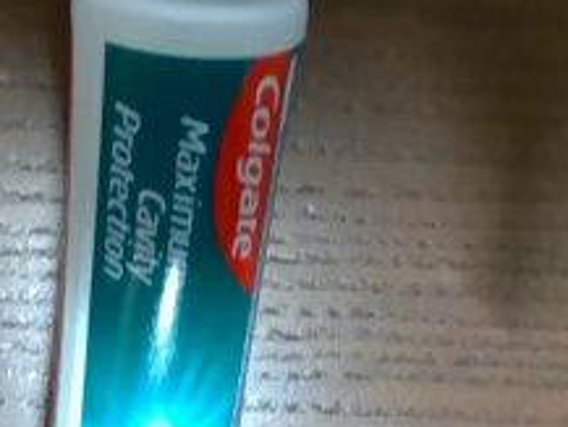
- Let me know the depth of point (181, 347).
- 8.6 cm
- I want to know how far point (393, 396) is from point (417, 391).
- 0.3 cm
- In this image, which is closer: point (103, 174) or point (558, 407)?
- Point (103, 174)
- Tell me how far into the scene point (522, 289) sits, measured from the camera.
- 11.7 cm
- Distance, point (103, 174) to point (522, 289)?
- 6.3 cm
